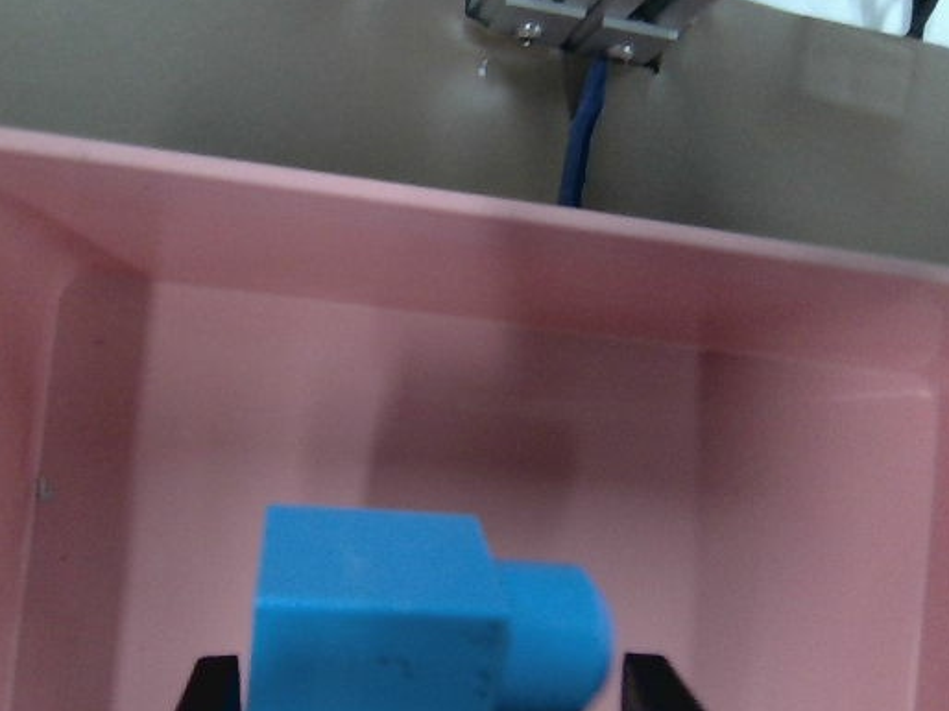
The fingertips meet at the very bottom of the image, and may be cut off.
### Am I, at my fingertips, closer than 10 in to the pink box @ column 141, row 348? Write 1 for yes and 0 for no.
1

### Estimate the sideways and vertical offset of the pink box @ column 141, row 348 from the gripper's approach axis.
left by 3.3 in, up by 2.2 in

